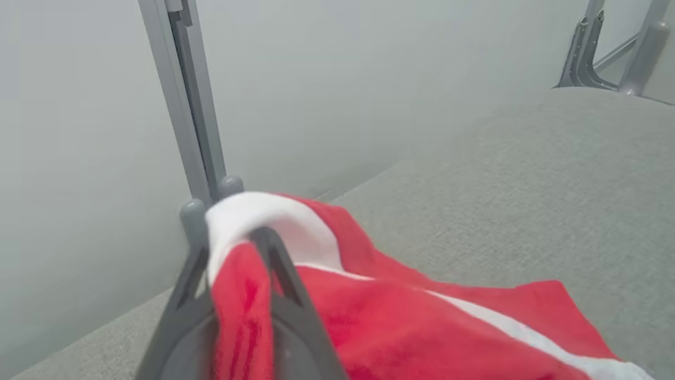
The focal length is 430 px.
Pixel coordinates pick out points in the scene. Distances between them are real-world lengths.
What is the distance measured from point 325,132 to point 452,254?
44.9cm

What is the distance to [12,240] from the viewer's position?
45.0cm

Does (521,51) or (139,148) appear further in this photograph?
(521,51)

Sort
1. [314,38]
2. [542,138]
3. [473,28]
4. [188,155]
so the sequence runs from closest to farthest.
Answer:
[542,138]
[188,155]
[314,38]
[473,28]

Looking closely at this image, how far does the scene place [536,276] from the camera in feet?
1.078

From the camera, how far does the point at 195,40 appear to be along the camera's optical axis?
0.529 meters

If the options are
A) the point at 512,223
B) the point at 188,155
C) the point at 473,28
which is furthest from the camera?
the point at 473,28

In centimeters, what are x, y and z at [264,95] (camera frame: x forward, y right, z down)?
(63.8, -10.6, -14.1)

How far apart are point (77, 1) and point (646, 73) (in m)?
1.199

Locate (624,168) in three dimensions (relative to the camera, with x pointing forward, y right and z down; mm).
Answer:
(449, 259, -19)

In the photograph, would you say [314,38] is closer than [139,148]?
No

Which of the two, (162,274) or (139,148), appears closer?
(139,148)

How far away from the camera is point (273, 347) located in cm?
7.1

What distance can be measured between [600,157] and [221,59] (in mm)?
437

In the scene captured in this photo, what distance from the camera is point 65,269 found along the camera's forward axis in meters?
0.514

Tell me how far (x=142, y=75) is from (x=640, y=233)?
0.500m

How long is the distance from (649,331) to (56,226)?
22.39 inches

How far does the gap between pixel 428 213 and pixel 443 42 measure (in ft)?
1.831

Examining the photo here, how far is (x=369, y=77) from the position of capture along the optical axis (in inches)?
30.18

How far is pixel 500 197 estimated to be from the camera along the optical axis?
16.02 inches

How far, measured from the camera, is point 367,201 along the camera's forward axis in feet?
1.379

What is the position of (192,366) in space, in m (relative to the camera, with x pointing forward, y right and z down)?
(0.064, -0.022, 0.028)

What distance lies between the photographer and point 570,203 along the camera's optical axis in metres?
0.400
